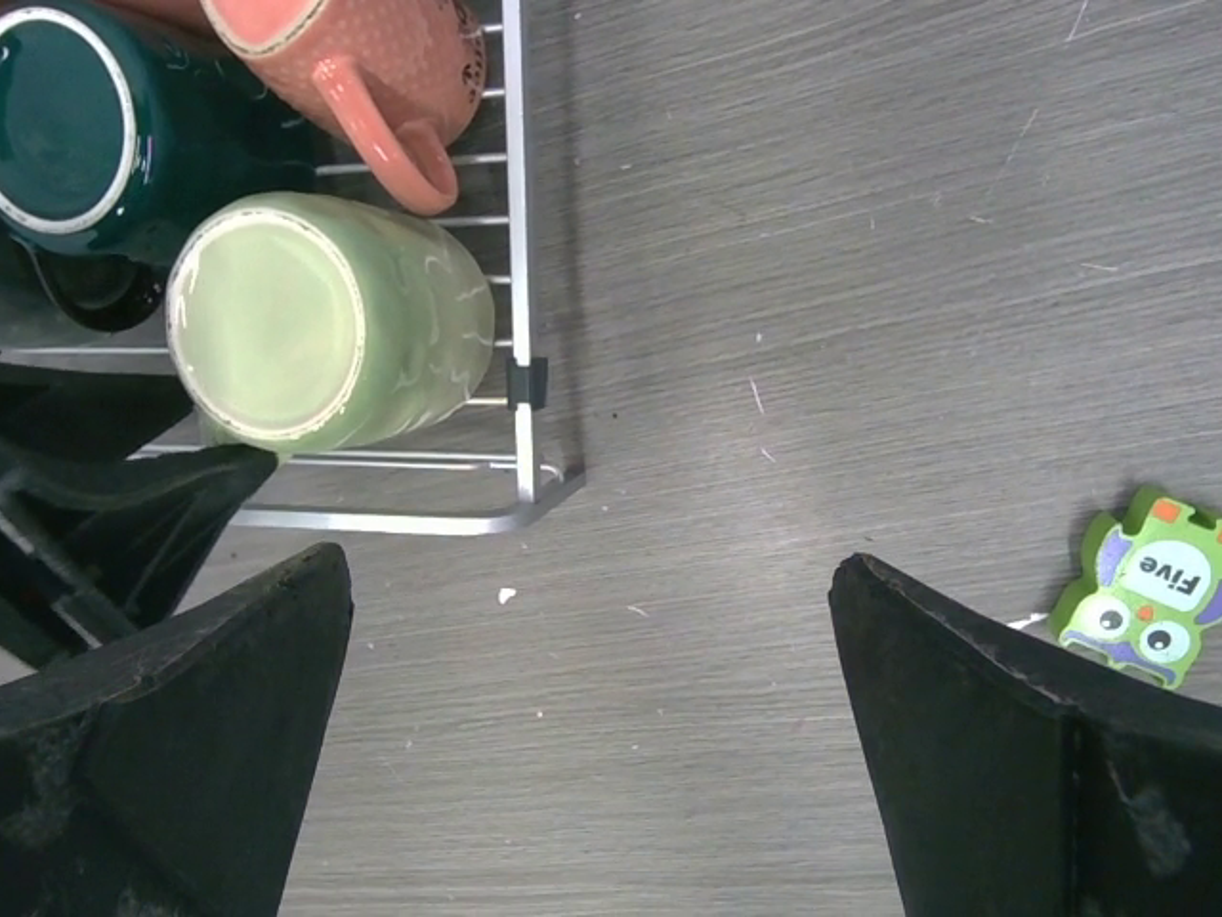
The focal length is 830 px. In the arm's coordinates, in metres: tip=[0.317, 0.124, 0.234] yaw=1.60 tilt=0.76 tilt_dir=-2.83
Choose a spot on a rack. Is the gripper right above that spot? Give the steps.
Rack: at (487, 220)
Where the gripper would land: (725, 433)
Error right in the image ≈ -0.089 m
Error up in the image ≈ 0.087 m
Image right, in the arm's axes = (cos(yaw), sin(yaw)) = (cos(1.60), sin(1.60)) = (-0.029, 1.000)
Image up, in the arm's axes = (-sin(yaw), cos(yaw)) = (-1.000, -0.029)
Move = error right × image right + error up × image up = -0.089 × (-0.029, 1.000) + 0.087 × (-1.000, -0.029) = (-0.084, -0.092) m
Target = tip + move = (0.317, 0.124) + (-0.084, -0.092) = (0.233, 0.032) m
Length of the move = √((-0.084)² + (-0.092)²) = 0.125 m
Lined up (within 0.02 m)? 0.125 ≥ 0.02, so no
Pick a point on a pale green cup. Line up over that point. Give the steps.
Pale green cup: at (331, 310)
Where the gripper would land: (725, 433)
Error right in the image ≈ -0.105 m
Error up in the image ≈ 0.049 m
Image right, in the arm's axes = (cos(yaw), sin(yaw)) = (cos(1.60), sin(1.60)) = (-0.029, 1.000)
Image up, in the arm's axes = (-sin(yaw), cos(yaw)) = (-1.000, -0.029)
Move = error right × image right + error up × image up = -0.105 × (-0.029, 1.000) + 0.049 × (-1.000, -0.029) = (-0.046, -0.106) m
Target = tip + move = (0.317, 0.124) + (-0.046, -0.106) = (0.271, 0.018) m
Length of the move = √((-0.046)² + (-0.106)²) = 0.116 m
Lined up before the move (within 0.02 m)? 0.116 ≥ 0.02, so no
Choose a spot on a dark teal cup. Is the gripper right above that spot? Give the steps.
Dark teal cup: at (128, 132)
Where the gripper would land: (725, 433)
Error right in the image ≈ -0.175 m
Error up in the image ≈ 0.105 m
Image right, in the arm's axes = (cos(yaw), sin(yaw)) = (cos(1.60), sin(1.60)) = (-0.029, 1.000)
Image up, in the arm's axes = (-sin(yaw), cos(yaw)) = (-1.000, -0.029)
Move = error right × image right + error up × image up = -0.175 × (-0.029, 1.000) + 0.105 × (-1.000, -0.029) = (-0.100, -0.178) m
Target = tip + move = (0.317, 0.124) + (-0.100, -0.178) = (0.217, -0.054) m
Length of the move = √((-0.100)² + (-0.178)²) = 0.204 m
Lined up (within 0.02 m)? 0.204 ≥ 0.02, so no
